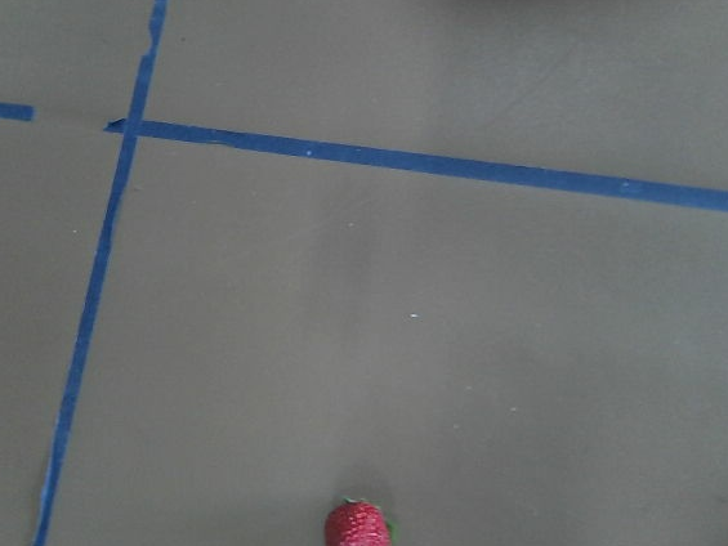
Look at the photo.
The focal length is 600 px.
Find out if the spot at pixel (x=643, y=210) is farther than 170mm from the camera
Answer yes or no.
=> yes
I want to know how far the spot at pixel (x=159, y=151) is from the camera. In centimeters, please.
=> The spot at pixel (x=159, y=151) sits about 35.2cm away.
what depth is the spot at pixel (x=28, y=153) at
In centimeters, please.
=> 37.0cm from the camera.
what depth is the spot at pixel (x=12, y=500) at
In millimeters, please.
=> Around 343mm.
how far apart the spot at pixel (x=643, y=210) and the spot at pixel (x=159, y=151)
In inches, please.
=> My estimate is 10.5in.
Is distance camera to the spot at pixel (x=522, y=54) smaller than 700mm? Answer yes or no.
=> yes
